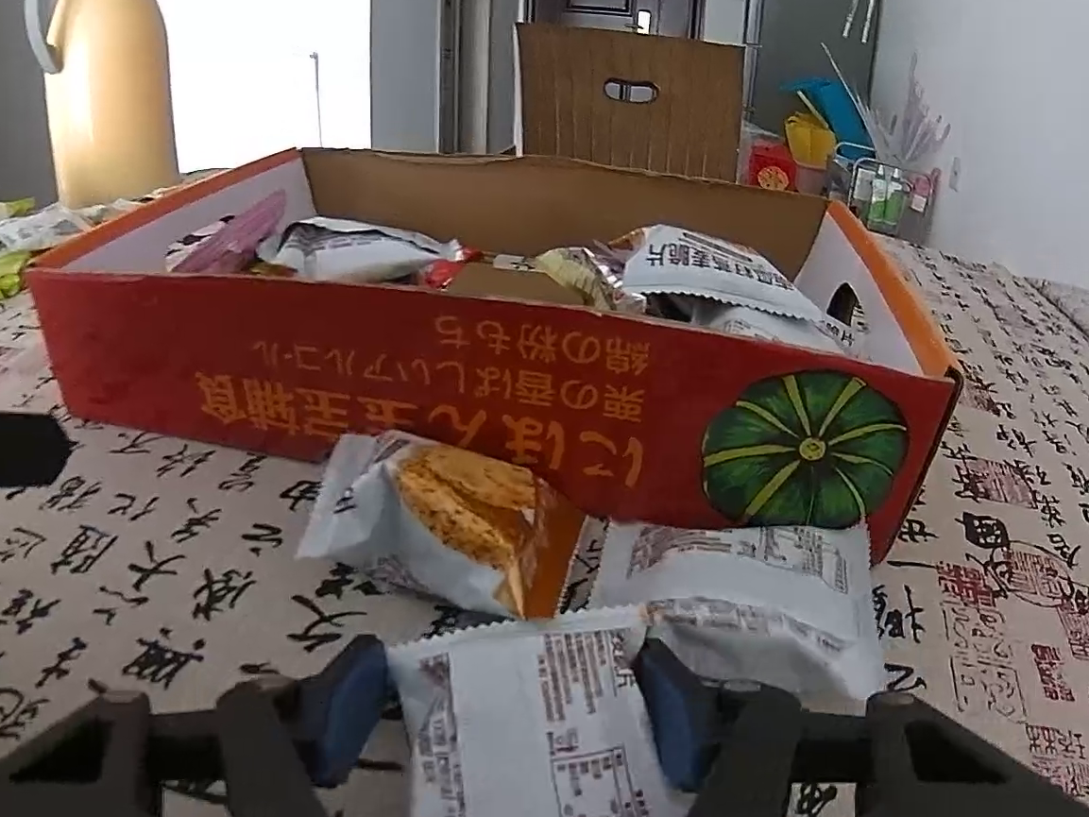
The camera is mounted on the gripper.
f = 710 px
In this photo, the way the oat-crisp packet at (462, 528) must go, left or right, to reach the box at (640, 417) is right.
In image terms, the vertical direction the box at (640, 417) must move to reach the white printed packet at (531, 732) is down.
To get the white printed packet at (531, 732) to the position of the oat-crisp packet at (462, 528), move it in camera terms 15 mm to the left, 32 mm up and 54 mm forward.
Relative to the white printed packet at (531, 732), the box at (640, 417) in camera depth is farther.
